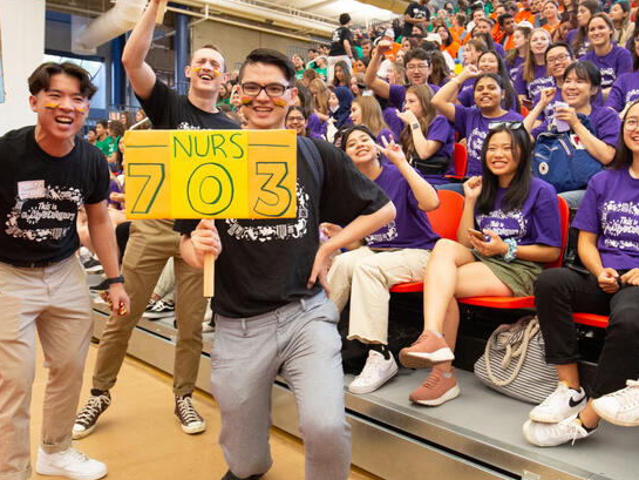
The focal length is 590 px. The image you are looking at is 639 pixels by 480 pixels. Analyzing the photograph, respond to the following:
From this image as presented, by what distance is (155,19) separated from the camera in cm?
232

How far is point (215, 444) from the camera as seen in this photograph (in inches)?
114

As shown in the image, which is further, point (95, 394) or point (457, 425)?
point (95, 394)

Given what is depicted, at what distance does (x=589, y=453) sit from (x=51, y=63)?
7.70 feet

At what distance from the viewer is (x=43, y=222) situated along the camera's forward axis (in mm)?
2299

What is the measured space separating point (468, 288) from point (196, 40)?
16590 millimetres

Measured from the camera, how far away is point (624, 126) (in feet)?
7.88

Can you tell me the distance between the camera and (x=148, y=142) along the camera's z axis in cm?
189

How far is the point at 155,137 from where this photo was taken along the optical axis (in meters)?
1.89

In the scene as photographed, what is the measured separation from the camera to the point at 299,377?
2042mm

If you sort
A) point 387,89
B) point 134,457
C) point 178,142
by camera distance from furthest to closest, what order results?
point 387,89, point 134,457, point 178,142

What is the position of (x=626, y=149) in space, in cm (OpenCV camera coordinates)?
(132, -39, 245)

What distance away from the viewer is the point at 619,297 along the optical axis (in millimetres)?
2092

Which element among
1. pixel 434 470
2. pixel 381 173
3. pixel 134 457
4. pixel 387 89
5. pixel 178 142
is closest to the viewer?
pixel 178 142

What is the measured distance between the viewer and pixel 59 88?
2124 millimetres

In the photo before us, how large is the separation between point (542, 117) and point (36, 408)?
3734 millimetres

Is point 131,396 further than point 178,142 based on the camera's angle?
Yes

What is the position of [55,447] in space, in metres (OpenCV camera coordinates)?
(-1.11, 0.87, 2.59)

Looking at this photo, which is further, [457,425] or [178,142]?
[457,425]

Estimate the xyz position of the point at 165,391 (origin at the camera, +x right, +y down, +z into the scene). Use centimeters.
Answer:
(-92, 90, 365)

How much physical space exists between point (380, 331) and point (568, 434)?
0.96 m

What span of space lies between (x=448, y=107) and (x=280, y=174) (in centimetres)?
263

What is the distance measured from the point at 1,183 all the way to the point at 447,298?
182cm
